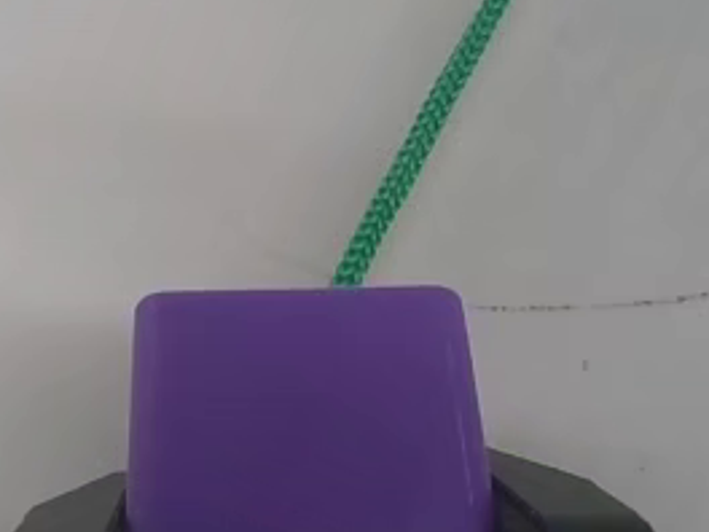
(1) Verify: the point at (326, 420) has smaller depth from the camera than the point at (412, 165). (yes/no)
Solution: Yes
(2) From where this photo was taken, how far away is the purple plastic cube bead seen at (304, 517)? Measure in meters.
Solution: Approximately 0.080 metres
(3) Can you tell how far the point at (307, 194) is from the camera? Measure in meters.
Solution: Approximately 0.120 metres
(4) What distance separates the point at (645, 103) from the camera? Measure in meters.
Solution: Approximately 0.123 metres
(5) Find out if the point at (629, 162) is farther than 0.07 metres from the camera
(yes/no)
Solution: Yes
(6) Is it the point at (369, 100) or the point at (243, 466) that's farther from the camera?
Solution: The point at (369, 100)
